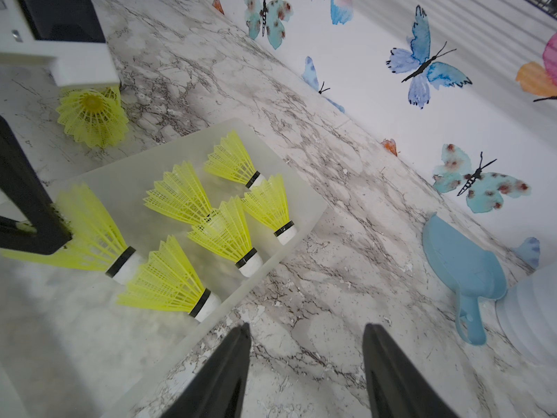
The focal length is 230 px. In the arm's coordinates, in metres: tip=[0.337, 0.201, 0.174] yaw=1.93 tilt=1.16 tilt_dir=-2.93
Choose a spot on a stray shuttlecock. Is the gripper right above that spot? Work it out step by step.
Stray shuttlecock: at (165, 286)
Spot straight below the gripper: (246, 377)
Gap right in the picture ≈ -0.078 m
Gap up in the picture ≈ 0.048 m
Picture right, in the arm's axes = (cos(yaw), sin(yaw)) = (cos(1.93), sin(1.93)) = (-0.352, 0.936)
Picture up, in the arm's axes = (-sin(yaw), cos(yaw)) = (-0.936, -0.352)
Move = gap right * picture right + gap up * picture up = -0.078 * (-0.352, 0.936) + 0.048 * (-0.936, -0.352) = (-0.017, -0.090) m
Target = tip + move = (0.337, 0.201) + (-0.017, -0.090) = (0.320, 0.111) m
Length of the move = sqrt((-0.017)^2 + (-0.090)^2) = 0.092 m
Lined up (within 0.02 m)? 0.092 >= 0.02, so no
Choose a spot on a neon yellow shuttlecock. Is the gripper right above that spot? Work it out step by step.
Neon yellow shuttlecock: at (177, 198)
Spot straight below the gripper: (246, 377)
Gap right in the picture ≈ -0.095 m
Gap up in the picture ≈ 0.129 m
Picture right, in the arm's axes = (cos(yaw), sin(yaw)) = (cos(1.93), sin(1.93)) = (-0.352, 0.936)
Picture up, in the arm's axes = (-sin(yaw), cos(yaw)) = (-0.936, -0.352)
Move = gap right * picture right + gap up * picture up = -0.095 * (-0.352, 0.936) + 0.129 * (-0.936, -0.352) = (-0.087, -0.134) m
Target = tip + move = (0.337, 0.201) + (-0.087, -0.134) = (0.250, 0.067) m
Length of the move = sqrt((-0.087)^2 + (-0.134)^2) = 0.160 m
Lined up (within 0.02 m)? 0.160 >= 0.02, so no
